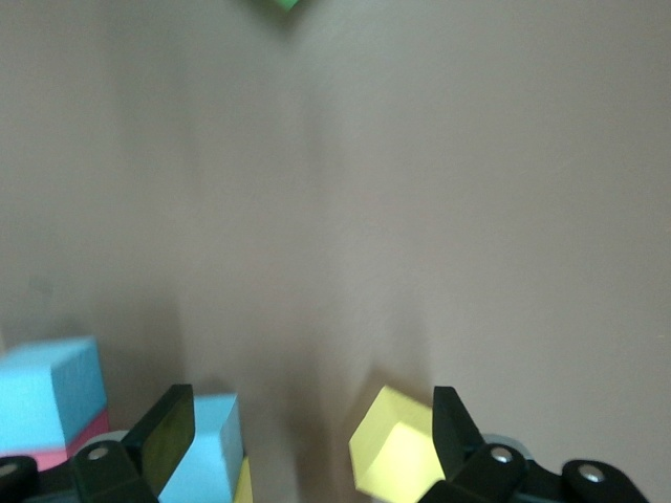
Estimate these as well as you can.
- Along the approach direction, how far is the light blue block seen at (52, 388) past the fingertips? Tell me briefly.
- Approximately 119 millimetres.
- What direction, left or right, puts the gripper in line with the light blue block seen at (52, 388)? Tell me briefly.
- left
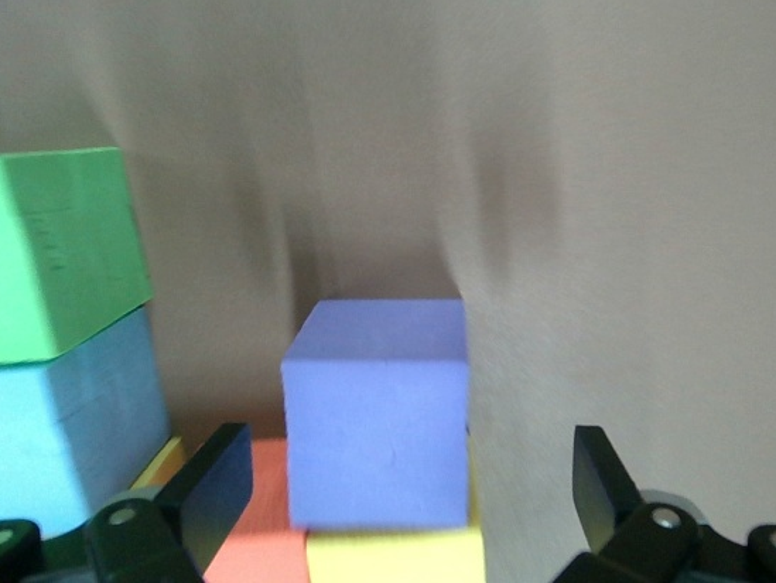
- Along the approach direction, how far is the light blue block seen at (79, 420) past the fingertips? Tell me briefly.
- Approximately 17 millimetres.
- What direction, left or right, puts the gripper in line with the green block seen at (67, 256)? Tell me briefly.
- left
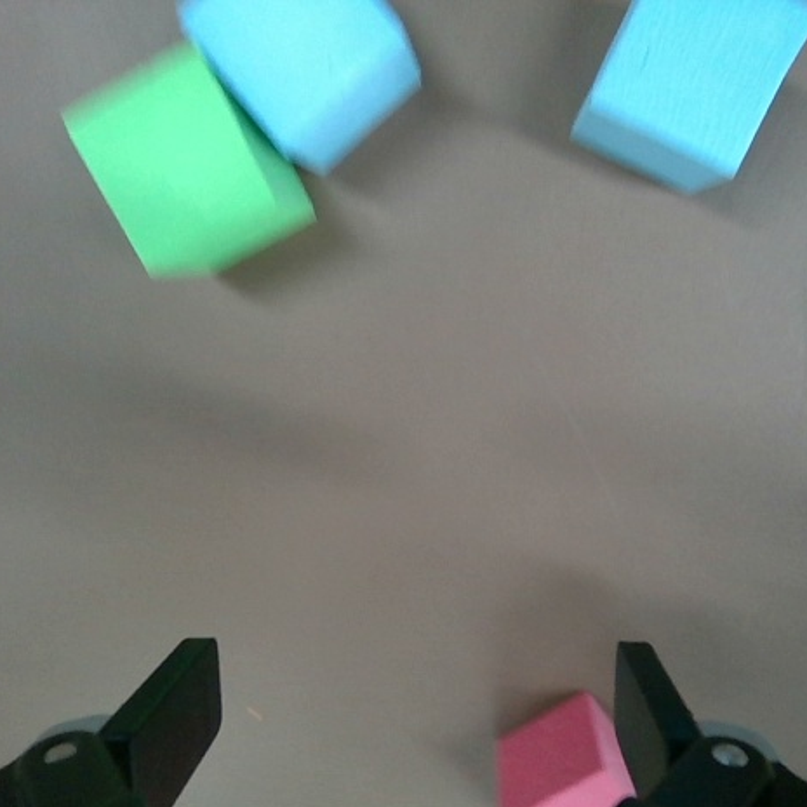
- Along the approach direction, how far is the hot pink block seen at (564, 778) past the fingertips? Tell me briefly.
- Approximately 142 millimetres.
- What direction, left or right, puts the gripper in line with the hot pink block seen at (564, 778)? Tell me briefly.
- right
